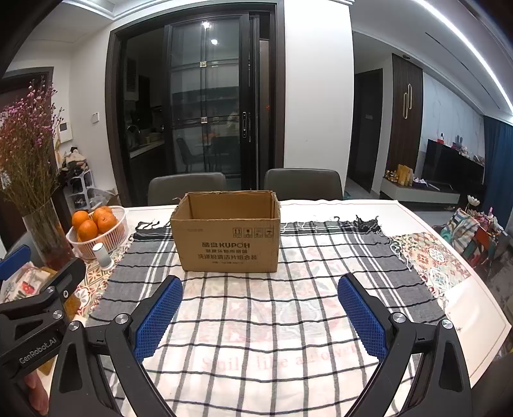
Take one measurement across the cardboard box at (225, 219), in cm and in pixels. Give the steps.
Physical size: about 21.0 cm
Opposite edges: (225, 191), (225, 272)
Size in the image = 272 - 191 = 81 px
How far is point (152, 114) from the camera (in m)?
2.827
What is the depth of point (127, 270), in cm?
44.3
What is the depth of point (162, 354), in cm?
26.4
